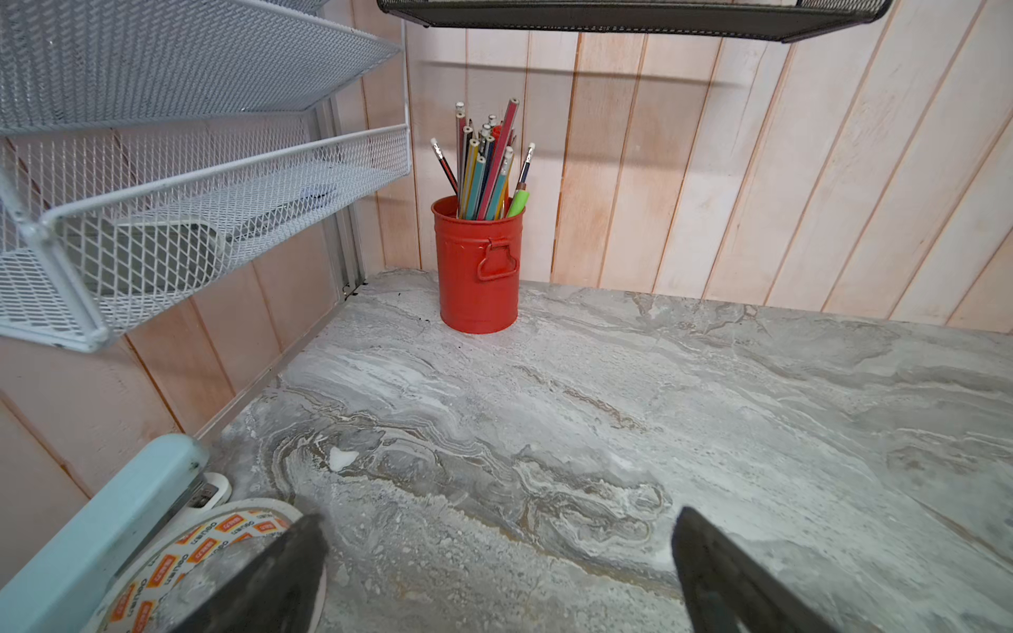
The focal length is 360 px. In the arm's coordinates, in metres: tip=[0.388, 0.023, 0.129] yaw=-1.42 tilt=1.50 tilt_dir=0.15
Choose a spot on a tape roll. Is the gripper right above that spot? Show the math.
Tape roll: pixel (209, 548)
Spot straight below the gripper: below the image
Error right in the image ~ -0.158 m
Error up in the image ~ 0.050 m
Image right, in the arm's axes = (cos(yaw), sin(yaw)) = (cos(-1.42), sin(-1.42)) = (0.150, -0.989)
Image up, in the arm's axes = (-sin(yaw), cos(yaw)) = (0.989, 0.150)
Move = error right * image right + error up * image up = -0.158 * (0.150, -0.989) + 0.050 * (0.989, 0.150) = (0.026, 0.164) m
Target = tip + move = (0.388, 0.023) + (0.026, 0.164) = (0.414, 0.187) m
Length of the move = sqrt(0.026**2 + 0.164**2) = 0.166 m
Lined up (within 0.02 m)? 0.166 >= 0.02, so no
